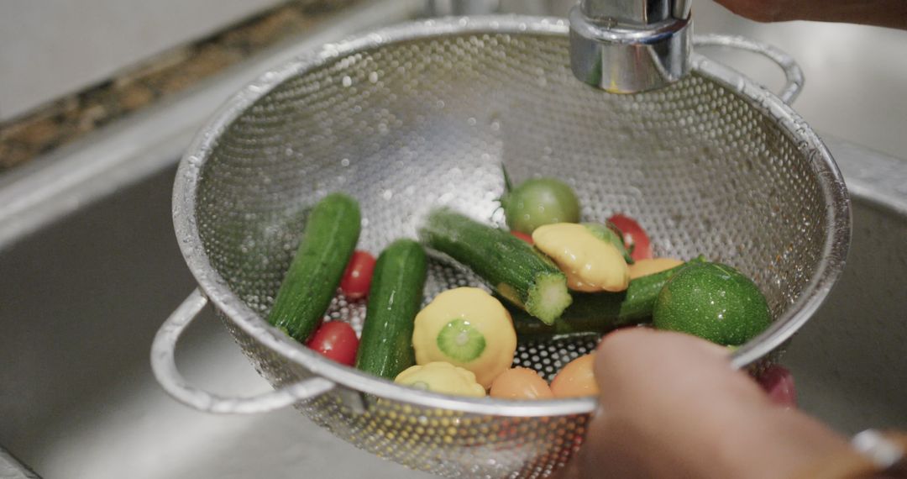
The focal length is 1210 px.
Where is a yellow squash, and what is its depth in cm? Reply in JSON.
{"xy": [466, 333], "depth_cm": 52.6}
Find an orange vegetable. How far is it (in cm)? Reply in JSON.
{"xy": [521, 385], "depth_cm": 51.5}
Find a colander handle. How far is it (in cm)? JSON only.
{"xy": [210, 398], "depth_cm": 43.2}
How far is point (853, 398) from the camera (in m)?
0.639
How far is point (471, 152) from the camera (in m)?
0.652
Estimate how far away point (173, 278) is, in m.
0.666
